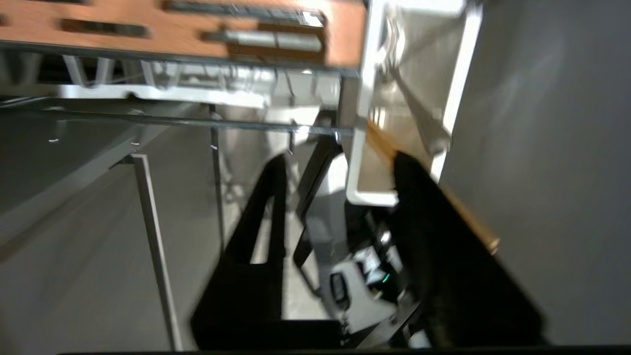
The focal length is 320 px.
[INFO] nearest pick (the spot at pixel <173, 303>, the spot at pixel <50, 88>): The spot at pixel <50, 88>
[INFO] range the spot at pixel <173, 303> to the spot at pixel <71, 137>: 357 mm
[INFO] camera depth of the spot at pixel <71, 137>: 344 mm
